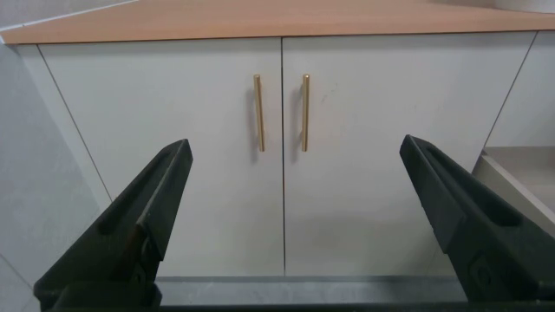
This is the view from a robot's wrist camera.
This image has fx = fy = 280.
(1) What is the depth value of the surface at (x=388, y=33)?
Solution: Its depth is about 45.1 centimeters.
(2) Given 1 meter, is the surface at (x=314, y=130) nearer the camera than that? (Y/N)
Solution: Y
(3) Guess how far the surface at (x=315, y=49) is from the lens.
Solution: Estimated at 47.2 centimeters.
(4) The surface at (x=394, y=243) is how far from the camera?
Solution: That's 76.7 centimeters.
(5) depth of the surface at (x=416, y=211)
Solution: Looks like 69.3 centimeters.
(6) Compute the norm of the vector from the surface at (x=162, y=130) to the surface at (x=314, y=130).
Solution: I get 30.4 centimeters.
